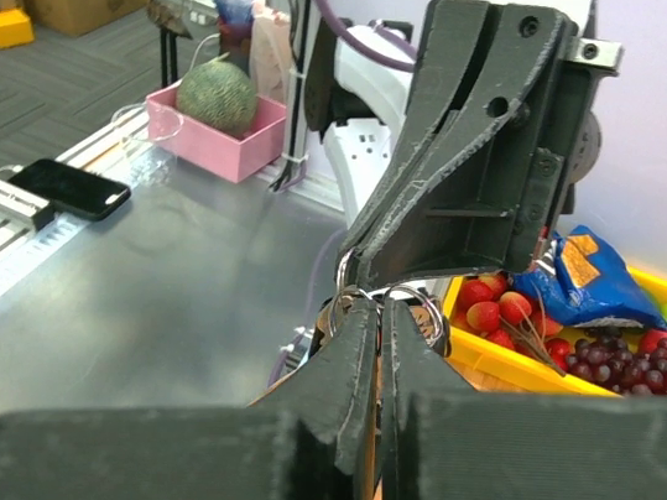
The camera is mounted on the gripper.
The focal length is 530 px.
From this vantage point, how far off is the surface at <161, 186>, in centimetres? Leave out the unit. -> 79.4
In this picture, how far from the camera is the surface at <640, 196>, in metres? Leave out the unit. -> 0.664
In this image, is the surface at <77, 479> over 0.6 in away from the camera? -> Yes
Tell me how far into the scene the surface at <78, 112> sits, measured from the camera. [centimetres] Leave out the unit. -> 231.1
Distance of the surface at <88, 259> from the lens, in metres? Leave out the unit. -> 0.683
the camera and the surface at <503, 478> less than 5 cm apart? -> Yes
